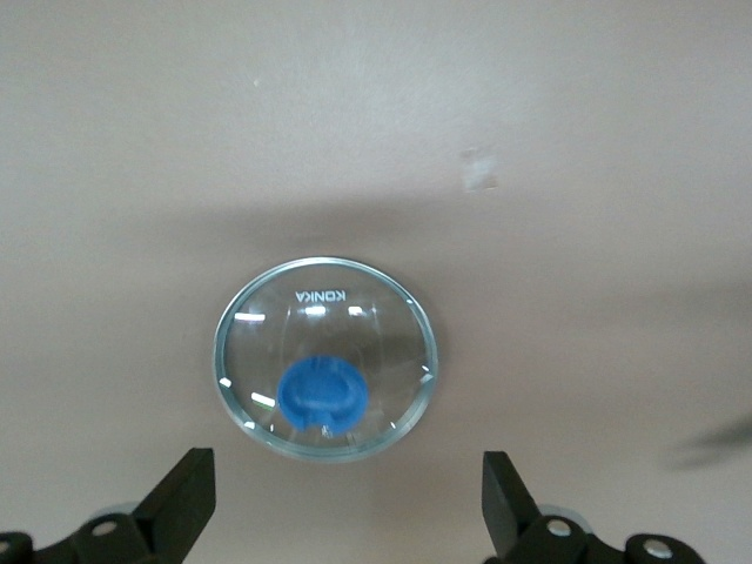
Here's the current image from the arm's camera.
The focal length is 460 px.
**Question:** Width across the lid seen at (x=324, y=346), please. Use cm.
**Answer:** Width-wise, the lid seen at (x=324, y=346) comes in at 17.5 centimetres.

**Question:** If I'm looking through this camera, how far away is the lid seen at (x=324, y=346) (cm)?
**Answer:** Measured from the camera, the lid seen at (x=324, y=346) is 35.8 centimetres away.

